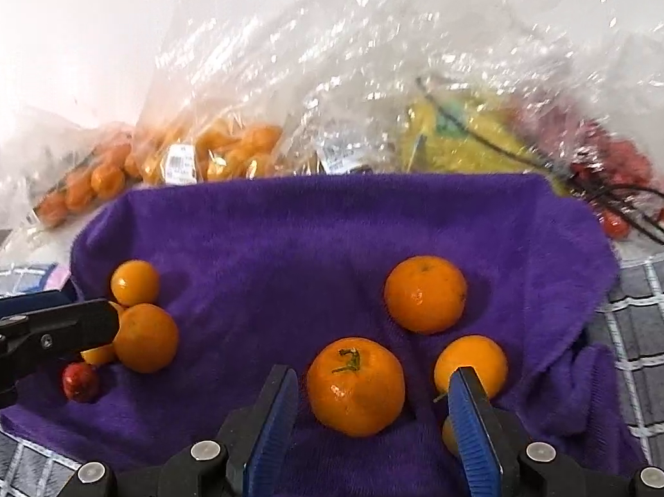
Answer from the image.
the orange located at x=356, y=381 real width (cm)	4.3
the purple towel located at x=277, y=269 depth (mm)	250
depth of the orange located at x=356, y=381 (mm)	154
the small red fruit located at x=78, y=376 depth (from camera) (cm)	18.3
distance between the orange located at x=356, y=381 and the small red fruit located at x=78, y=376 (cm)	17.3
